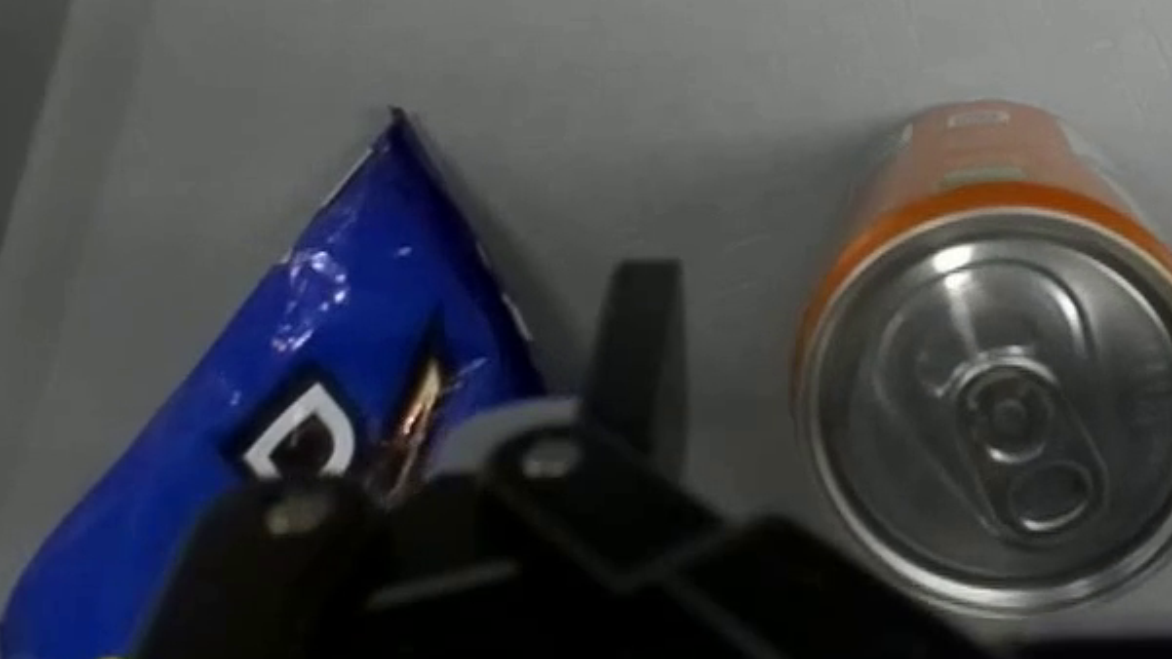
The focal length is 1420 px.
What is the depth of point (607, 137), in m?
0.286
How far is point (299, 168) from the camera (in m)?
0.294
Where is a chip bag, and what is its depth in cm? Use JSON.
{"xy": [367, 348], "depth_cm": 26.5}
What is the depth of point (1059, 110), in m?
0.276
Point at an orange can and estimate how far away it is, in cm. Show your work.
Position in the image: (1009, 344)
Edges: (835, 505), (1159, 239)
Size in pixels = sqrt((1159 - 835)**2 + (505 - 239)**2) = 419 px
Actual size ~ 5.4 cm
Distance = focal length * actual size / size in pixels = 1420 * 5.4 / 419 = 18.3 cm
